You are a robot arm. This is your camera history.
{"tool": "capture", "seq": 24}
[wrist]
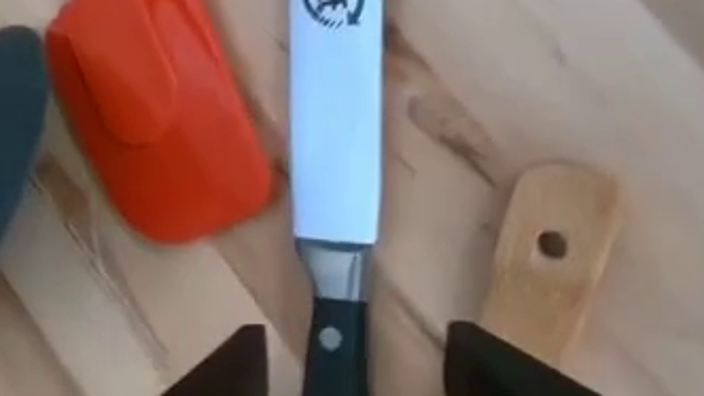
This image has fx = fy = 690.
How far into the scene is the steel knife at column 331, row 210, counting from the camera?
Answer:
That's 19.5 cm.
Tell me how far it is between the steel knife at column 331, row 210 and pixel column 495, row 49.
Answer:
6.1 cm
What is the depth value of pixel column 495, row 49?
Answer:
17.5 cm or so.
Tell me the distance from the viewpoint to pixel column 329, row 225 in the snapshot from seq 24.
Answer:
I'd say 19.5 cm.
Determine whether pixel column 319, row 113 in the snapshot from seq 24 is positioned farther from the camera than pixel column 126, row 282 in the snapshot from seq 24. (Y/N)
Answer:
N
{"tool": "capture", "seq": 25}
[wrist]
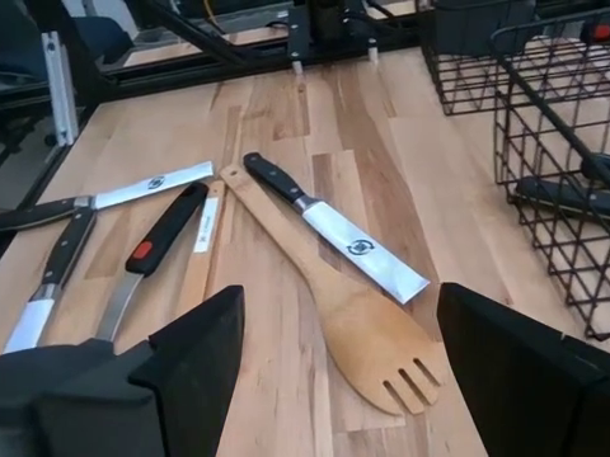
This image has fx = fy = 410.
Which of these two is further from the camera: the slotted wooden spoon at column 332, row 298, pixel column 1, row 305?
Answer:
That's pixel column 1, row 305.
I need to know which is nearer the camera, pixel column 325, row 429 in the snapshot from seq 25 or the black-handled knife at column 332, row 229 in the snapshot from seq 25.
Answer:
Pixel column 325, row 429 in the snapshot from seq 25, it seems.
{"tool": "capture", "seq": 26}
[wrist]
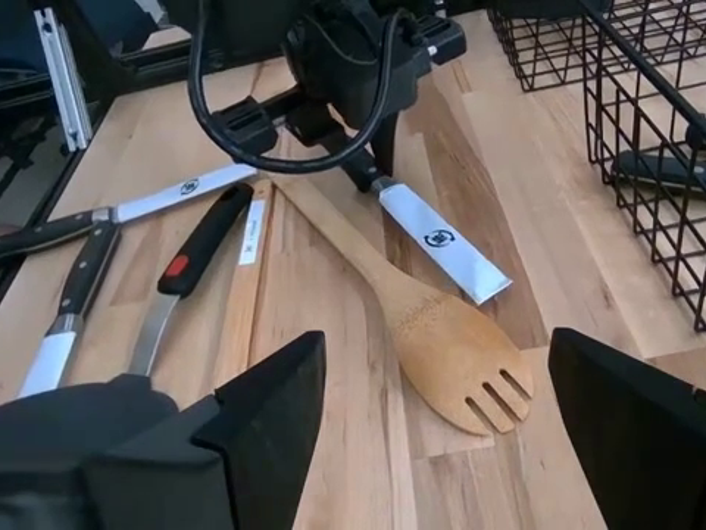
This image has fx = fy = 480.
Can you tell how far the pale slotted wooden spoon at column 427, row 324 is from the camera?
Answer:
Depth: 28.4 cm.
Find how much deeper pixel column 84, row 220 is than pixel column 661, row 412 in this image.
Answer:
It's 37.0 cm deeper.
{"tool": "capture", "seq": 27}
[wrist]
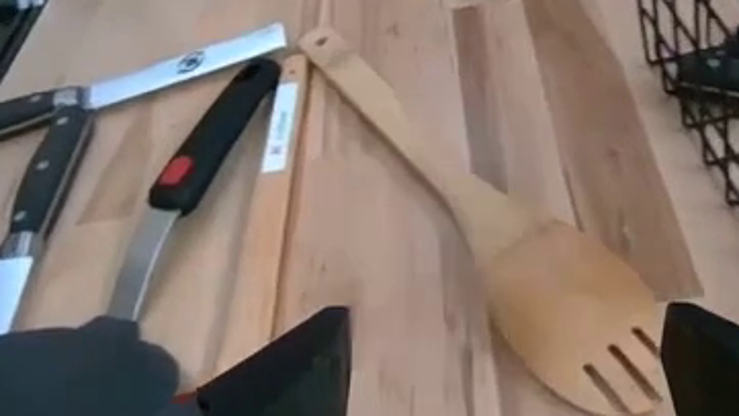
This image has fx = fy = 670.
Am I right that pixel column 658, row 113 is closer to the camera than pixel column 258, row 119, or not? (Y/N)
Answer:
Y
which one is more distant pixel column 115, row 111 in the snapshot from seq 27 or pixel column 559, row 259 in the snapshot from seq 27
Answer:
The farther one is pixel column 115, row 111 in the snapshot from seq 27.
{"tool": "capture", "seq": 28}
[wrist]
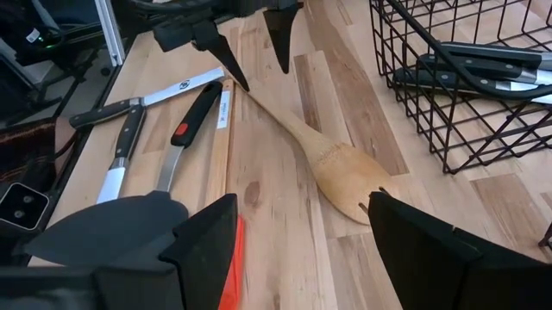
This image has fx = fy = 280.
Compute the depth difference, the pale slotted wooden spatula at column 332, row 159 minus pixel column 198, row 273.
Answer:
21.0 cm more distance.
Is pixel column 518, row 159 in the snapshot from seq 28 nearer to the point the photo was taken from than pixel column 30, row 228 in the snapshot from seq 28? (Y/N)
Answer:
Y
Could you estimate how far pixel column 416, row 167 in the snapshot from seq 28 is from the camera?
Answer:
The depth is 26.2 cm.
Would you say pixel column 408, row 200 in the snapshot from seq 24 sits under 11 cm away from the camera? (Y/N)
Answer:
N
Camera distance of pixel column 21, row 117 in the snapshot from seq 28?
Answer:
About 214.4 cm.
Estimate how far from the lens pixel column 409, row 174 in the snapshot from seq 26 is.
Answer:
About 38.7 cm from the camera.
